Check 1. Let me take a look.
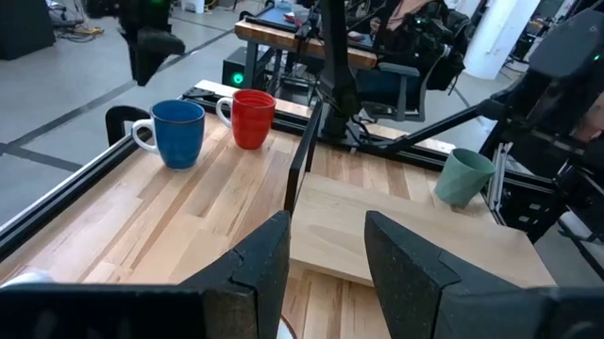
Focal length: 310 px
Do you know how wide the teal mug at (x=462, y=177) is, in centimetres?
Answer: 8.3 cm
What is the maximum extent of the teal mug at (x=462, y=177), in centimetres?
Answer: 12.4 cm
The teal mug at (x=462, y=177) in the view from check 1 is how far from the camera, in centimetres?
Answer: 60.0 cm
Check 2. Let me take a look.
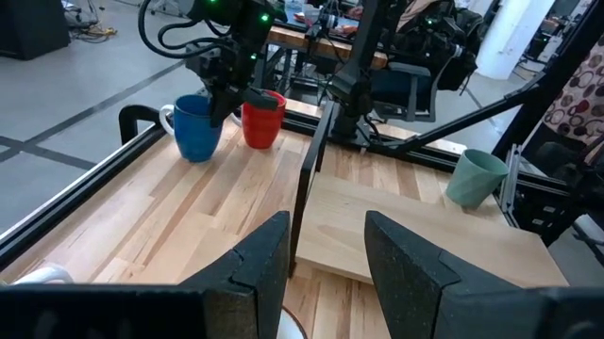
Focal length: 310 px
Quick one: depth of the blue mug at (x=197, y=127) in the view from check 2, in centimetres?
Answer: 52.2 cm
